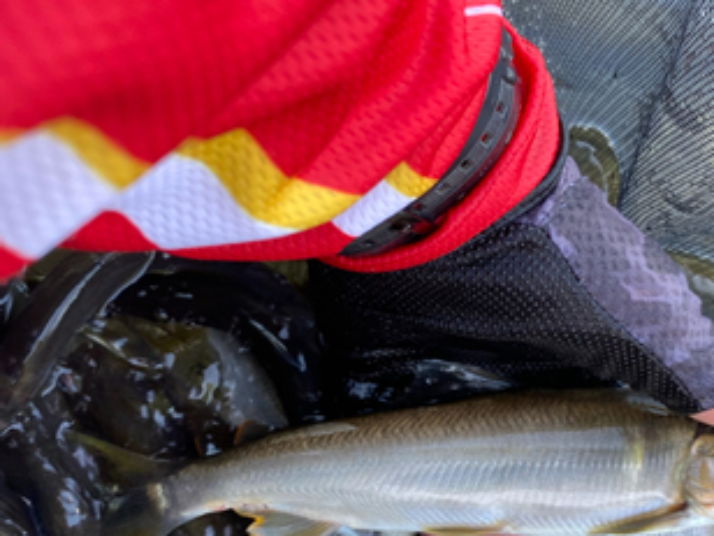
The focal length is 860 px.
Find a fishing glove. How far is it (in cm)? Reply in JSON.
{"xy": [534, 307], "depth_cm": 21.6}
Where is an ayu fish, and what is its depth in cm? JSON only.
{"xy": [481, 474], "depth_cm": 25.5}
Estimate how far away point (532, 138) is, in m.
0.192
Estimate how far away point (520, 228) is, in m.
0.202
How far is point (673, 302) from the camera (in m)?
0.222
